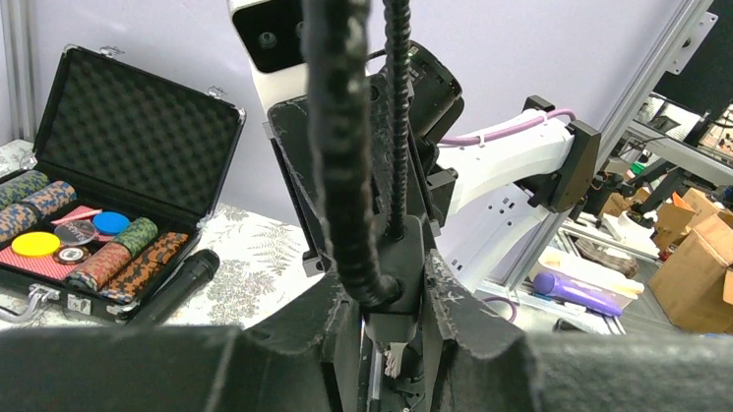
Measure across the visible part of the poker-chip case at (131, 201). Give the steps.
Real size ≈ 31.0 cm
Opposite edges: (26, 160), (201, 229)
Size in the image = √((201 - 26)² + (229 - 160)²) = 188 px
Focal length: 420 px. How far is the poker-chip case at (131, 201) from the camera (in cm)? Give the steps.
Distance from the camera = focal length · real size / size in the image = 420 · 31.0 / 188 = 69.3 cm
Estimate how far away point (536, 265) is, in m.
0.978
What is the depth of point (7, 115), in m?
0.758
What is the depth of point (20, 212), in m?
0.589
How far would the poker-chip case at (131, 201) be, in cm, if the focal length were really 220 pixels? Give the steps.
Distance from the camera = focal length · real size / size in the image = 220 · 31.0 / 188 = 36.3 cm
